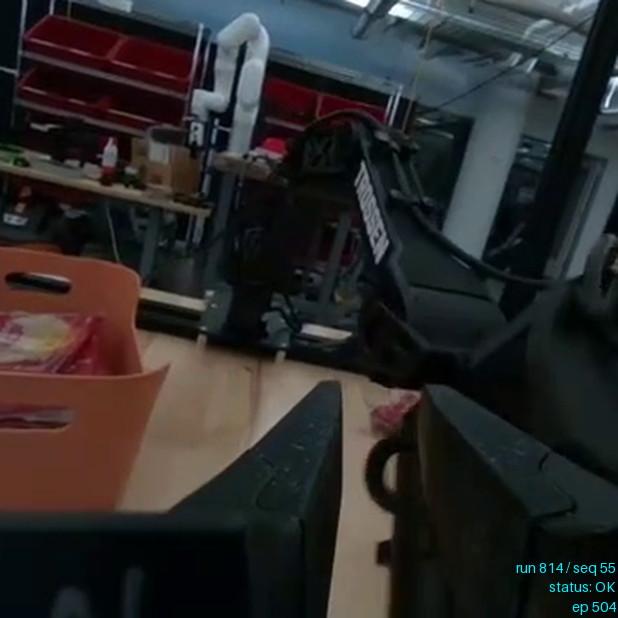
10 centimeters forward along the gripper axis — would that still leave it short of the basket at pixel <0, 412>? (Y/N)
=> Y.
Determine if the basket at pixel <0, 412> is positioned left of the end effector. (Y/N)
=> Y.
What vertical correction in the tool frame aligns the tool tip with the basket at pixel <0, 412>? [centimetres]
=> down 11.6
